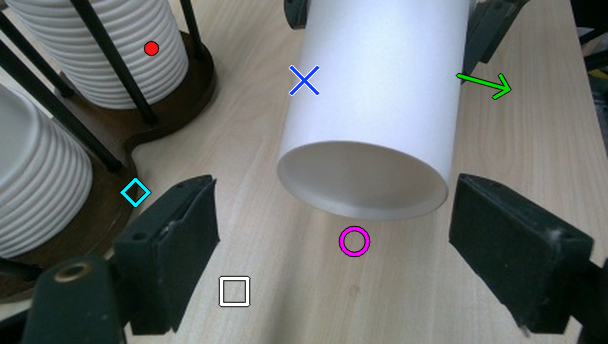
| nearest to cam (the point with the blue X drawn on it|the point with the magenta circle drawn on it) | The point with the blue X drawn on it |
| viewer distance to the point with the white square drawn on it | 16.1 cm |
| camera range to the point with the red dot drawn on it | 18.1 cm |
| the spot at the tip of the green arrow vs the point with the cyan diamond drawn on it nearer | The point with the cyan diamond drawn on it |
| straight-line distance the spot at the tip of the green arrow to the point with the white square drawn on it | 24.8 cm |
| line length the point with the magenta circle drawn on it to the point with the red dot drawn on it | 16.4 cm |
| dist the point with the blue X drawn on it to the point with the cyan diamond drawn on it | 13.8 cm |
